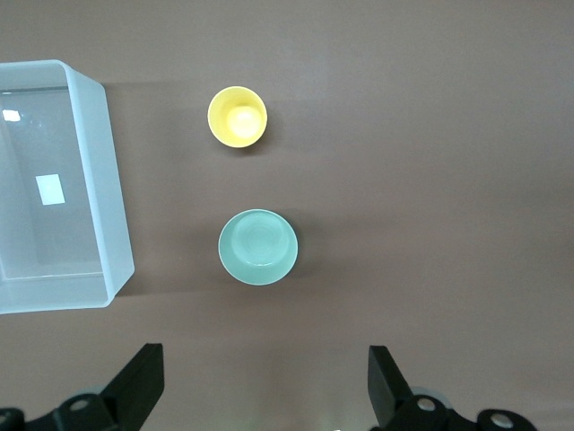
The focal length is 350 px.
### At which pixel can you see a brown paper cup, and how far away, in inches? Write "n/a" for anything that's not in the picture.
n/a

### What is the distance between point x=327, y=303 and point x=406, y=305, measured point to point in inches?
approx. 5.4 in

### Are the camera and point x=247, y=319 separated by more than 30 in?
no

### The cup @ x=238, y=118 is less than 8.6 in from camera, true? Write "n/a" for anything that's not in the picture.
no

### Give a pixel on a bowl, and its distance along the optical axis in inches. Write "n/a" for anything that's not in the picture.
x=258, y=247, 22.7 in

